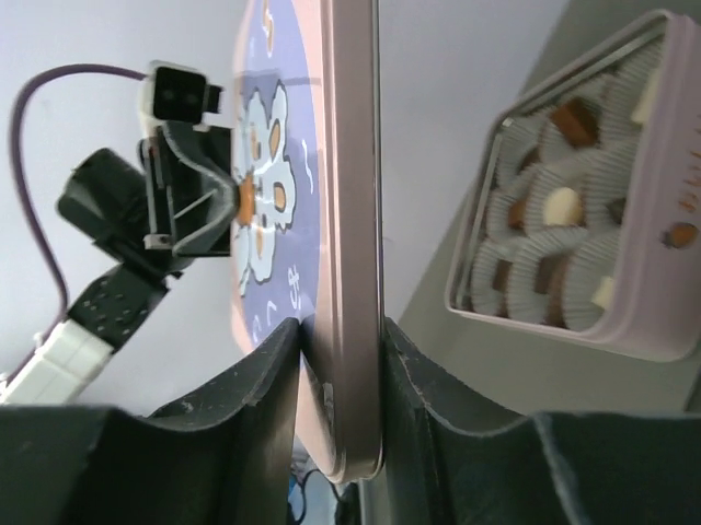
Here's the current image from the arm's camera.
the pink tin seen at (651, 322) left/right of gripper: right
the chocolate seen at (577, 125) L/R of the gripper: right
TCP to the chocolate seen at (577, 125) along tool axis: 20.1 cm
